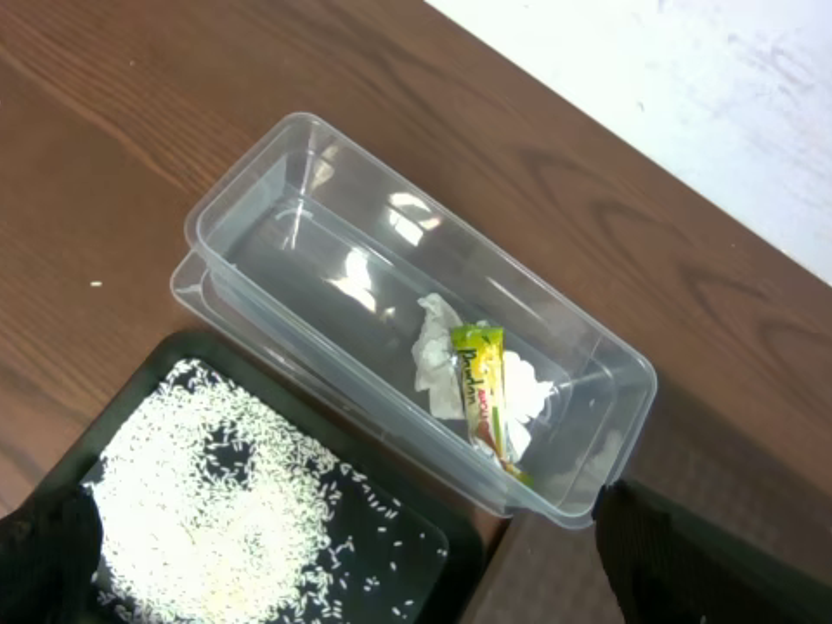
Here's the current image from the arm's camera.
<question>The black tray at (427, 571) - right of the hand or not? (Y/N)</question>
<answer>Y</answer>
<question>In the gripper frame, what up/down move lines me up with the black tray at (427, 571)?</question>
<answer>10.9 in down</answer>
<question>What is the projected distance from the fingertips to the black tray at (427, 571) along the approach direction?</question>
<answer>approx. 8.4 in</answer>
